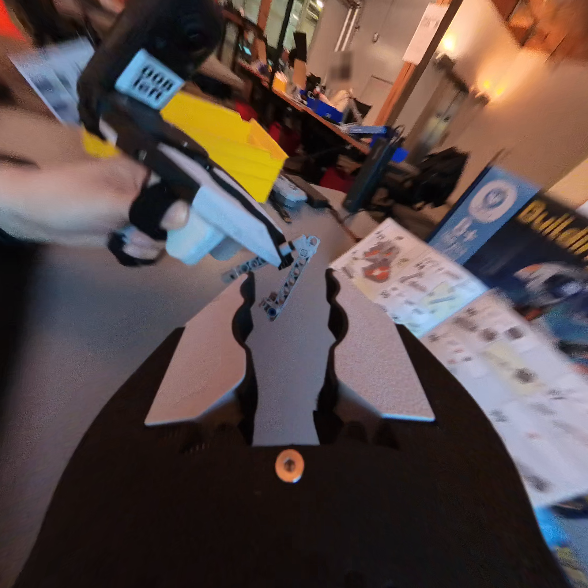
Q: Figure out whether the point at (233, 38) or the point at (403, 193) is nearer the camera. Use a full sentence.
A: From the camera's viewpoint, the closer of the point at (403, 193) and the point at (233, 38) is the point at (403, 193).
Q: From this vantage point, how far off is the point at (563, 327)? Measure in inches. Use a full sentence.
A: From the viewpoint of this photo, the point at (563, 327) is 10 in away.
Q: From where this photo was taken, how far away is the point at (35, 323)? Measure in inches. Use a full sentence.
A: From where the picture was taken, the point at (35, 323) is about 8 in away.
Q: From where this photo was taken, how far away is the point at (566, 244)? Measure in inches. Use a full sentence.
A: The distance between the lens and the point at (566, 244) is 10 in.
